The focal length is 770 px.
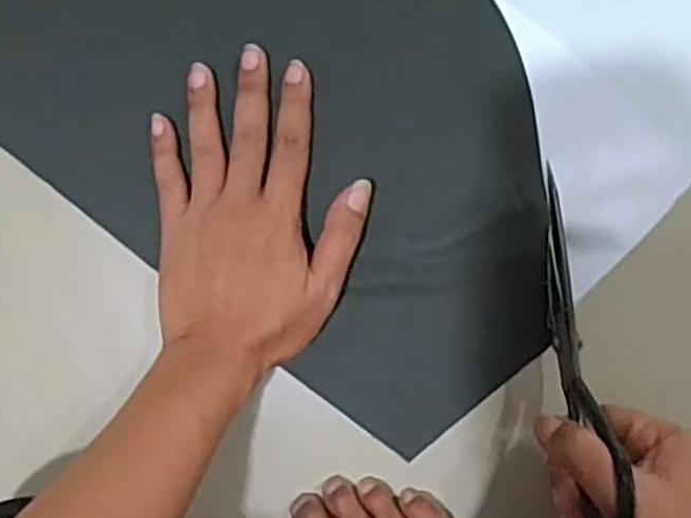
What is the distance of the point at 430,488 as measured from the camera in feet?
1.591

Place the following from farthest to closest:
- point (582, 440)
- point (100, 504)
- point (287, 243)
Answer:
1. point (287, 243)
2. point (582, 440)
3. point (100, 504)

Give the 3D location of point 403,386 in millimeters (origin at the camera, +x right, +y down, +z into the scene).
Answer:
(36, 79, 477)

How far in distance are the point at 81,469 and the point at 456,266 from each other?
0.241 m

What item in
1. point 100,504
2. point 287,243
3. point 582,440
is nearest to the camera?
point 100,504

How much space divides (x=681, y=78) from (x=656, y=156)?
0.156 feet

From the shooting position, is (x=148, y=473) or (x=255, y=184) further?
(x=255, y=184)

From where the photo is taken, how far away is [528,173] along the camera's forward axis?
1.544 ft

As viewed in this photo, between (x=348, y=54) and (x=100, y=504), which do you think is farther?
(x=348, y=54)

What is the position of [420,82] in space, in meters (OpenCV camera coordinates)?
(0.046, -0.109, 0.476)

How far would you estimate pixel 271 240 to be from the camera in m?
0.448

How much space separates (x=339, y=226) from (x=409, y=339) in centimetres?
8.5

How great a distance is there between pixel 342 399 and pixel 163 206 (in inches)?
6.42

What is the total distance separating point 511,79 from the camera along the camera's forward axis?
0.472 m

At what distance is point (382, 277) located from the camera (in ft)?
1.544

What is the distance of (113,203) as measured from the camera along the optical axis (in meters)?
0.477

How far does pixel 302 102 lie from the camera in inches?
18.27

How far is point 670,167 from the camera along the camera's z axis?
46.8 cm

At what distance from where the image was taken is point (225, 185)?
1.507ft

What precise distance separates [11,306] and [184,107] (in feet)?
0.549

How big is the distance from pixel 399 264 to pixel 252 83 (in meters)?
0.141

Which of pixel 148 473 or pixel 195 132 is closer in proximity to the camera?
pixel 148 473

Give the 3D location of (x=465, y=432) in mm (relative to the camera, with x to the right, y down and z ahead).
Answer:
(76, 110, 487)
